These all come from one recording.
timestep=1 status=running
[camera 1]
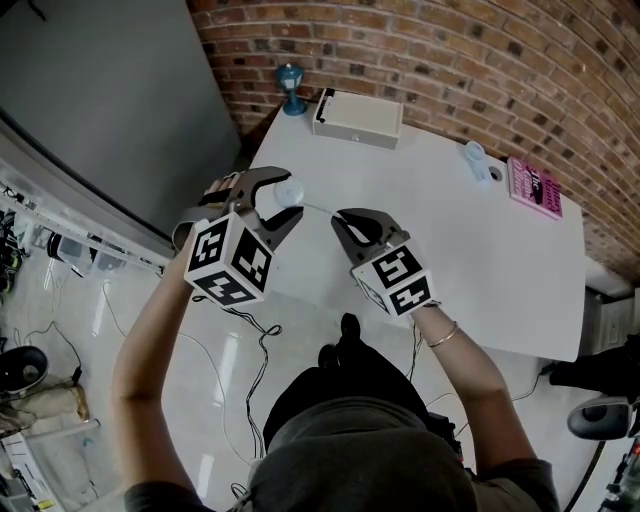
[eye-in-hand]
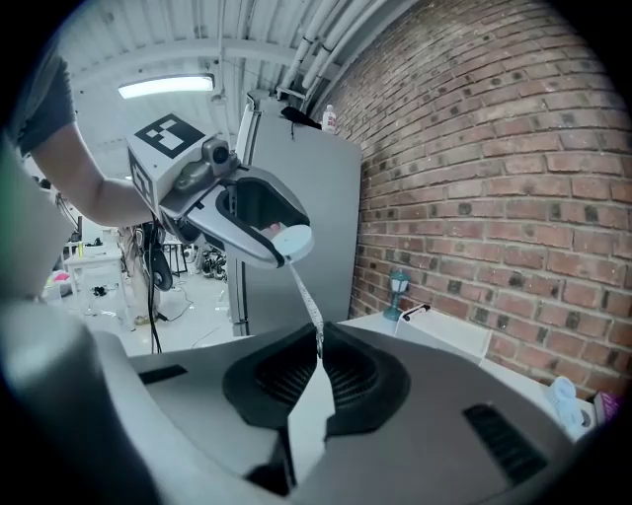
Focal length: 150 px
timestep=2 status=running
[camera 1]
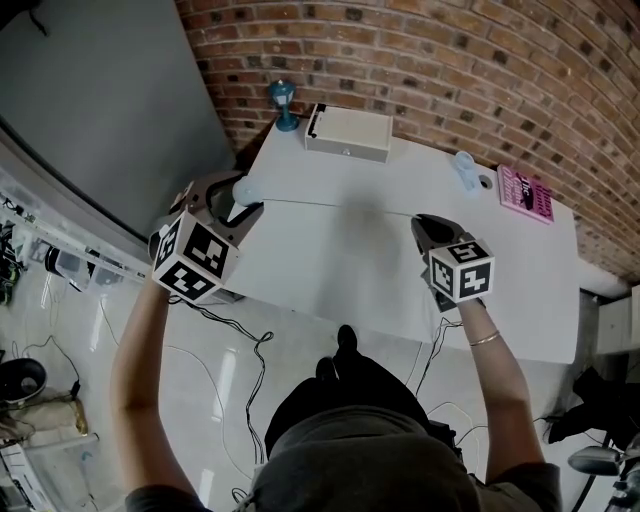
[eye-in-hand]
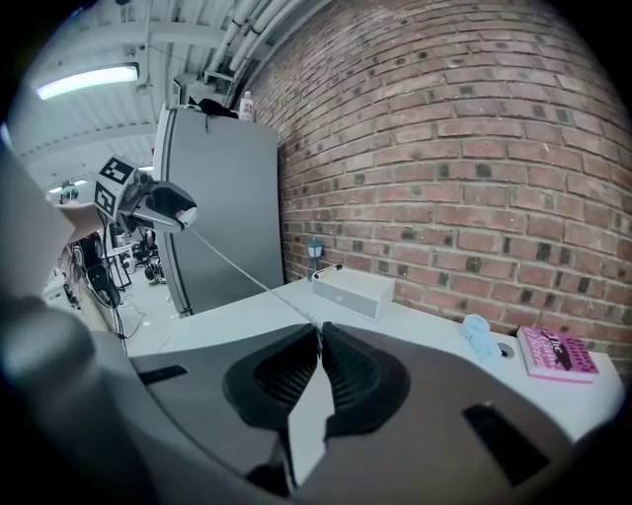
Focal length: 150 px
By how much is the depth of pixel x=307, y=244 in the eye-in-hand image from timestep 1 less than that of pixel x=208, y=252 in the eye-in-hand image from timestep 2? 39.5 cm
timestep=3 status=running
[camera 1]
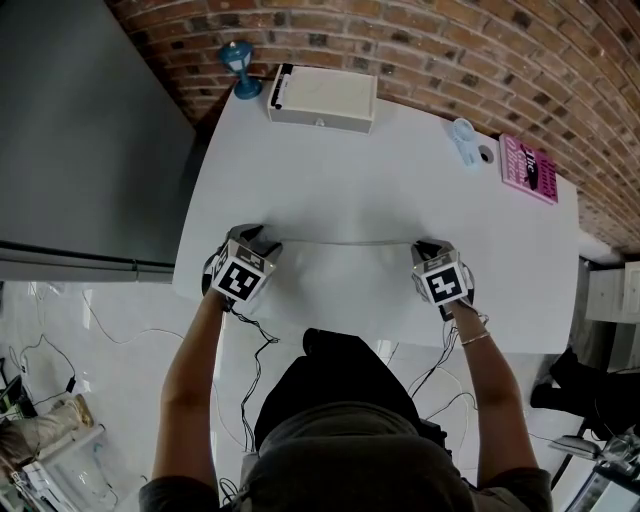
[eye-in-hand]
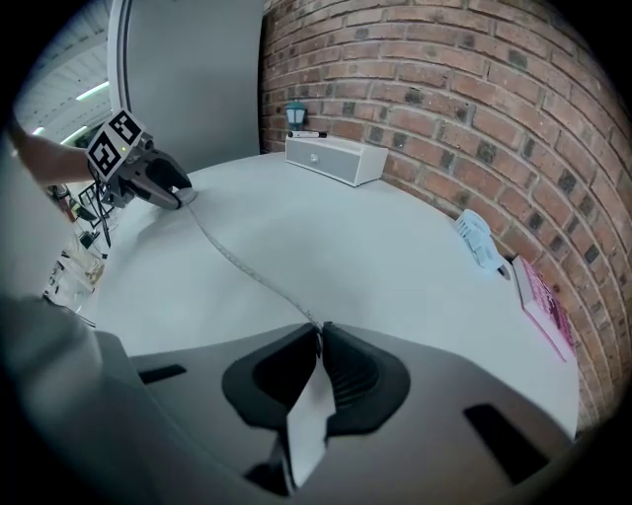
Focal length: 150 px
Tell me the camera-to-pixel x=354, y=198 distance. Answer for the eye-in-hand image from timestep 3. 26.8 cm
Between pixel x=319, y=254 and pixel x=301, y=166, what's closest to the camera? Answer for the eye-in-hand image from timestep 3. pixel x=319, y=254
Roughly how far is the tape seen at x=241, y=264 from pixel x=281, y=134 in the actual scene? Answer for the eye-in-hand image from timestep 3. 67.4 cm
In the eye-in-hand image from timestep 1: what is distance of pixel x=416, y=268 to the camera 48.2 cm
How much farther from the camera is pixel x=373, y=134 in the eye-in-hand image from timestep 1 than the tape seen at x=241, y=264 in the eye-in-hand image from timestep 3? 49.7 cm
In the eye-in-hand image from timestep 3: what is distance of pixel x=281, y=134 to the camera 54.9 cm
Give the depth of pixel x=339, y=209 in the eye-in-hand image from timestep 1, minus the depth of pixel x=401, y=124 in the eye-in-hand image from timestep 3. 36.7 cm
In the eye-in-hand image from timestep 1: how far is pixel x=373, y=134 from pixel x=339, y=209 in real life 47.9 cm
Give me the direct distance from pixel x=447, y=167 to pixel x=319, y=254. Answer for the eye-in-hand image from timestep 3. 35.4 cm
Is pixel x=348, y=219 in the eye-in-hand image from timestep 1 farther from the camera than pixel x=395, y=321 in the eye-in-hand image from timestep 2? yes
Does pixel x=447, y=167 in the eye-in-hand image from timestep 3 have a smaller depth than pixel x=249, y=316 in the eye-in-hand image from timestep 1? yes
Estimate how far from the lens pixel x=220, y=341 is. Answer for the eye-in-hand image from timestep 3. 9.3 cm
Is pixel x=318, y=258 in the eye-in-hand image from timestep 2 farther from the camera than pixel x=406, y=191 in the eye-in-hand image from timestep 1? yes
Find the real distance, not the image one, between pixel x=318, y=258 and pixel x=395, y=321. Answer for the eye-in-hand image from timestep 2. 41.7 cm
